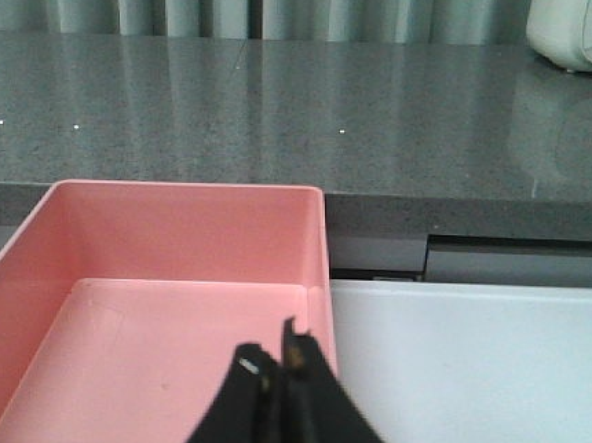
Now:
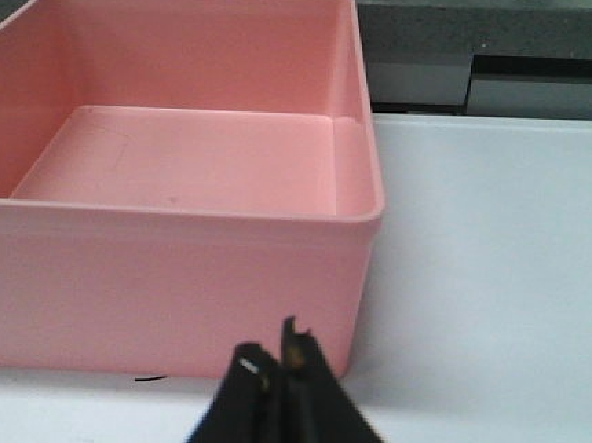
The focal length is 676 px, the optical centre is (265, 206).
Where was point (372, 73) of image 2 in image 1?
[341, 246]
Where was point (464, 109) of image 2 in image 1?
[423, 275]
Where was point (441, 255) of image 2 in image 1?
[401, 440]
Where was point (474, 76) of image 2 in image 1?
[430, 248]
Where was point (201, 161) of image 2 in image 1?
[189, 340]
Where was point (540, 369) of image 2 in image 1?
out of view
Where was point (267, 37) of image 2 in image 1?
[247, 222]
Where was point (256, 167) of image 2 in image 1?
hidden
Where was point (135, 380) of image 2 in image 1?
out of view
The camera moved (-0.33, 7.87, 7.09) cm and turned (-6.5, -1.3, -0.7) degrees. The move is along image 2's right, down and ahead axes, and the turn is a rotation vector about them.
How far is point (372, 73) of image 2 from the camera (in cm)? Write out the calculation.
In image 1: (341, 246)
Lens distortion: small
With the camera's turn undone = (341, 246) rotated by (6.5, 1.3, 0.7) degrees = (357, 170)
Parallax in y = 170 - 73 = 97 px
Pixels from centre = 170 - 206 = -36 px
Depth = (focal length * move down - pixels from centre * move ahead) / parallax = (676 * 7.87 - (-36) * 7.09) / 97 = (5320.12 - (-255.24)) / 97 = 5575.36 / 97 = 57.5 cm
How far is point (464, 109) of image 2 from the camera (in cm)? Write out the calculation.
In image 1: (423, 275)
Lens distortion: small
With the camera's turn undone = (423, 275) rotated by (6.5, 1.3, 0.7) degrees = (438, 200)
Parallax in y = 200 - 109 = 91 px
Pixels from centre = 200 - 206 = -6 px
Depth = (focal length * move down - pixels from centre * move ahead) / parallax = (676 * 7.87 - (-6) * 7.09) / 91 = (5320.12 - (-42.54)) / 91 = 5362.66 / 91 = 58.9 cm
